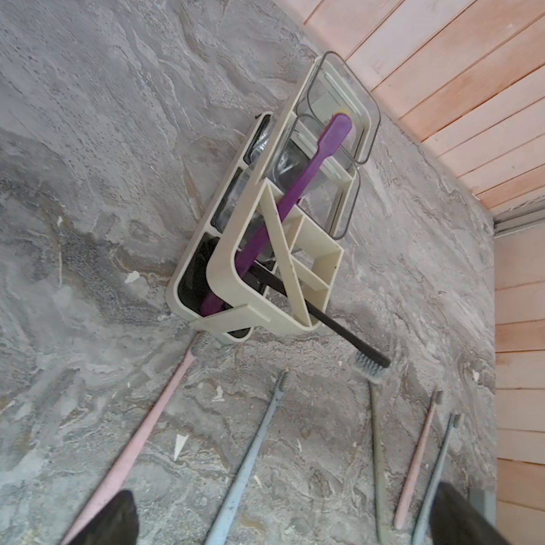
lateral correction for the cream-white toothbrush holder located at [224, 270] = Left.
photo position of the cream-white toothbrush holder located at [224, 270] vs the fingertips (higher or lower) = Higher.
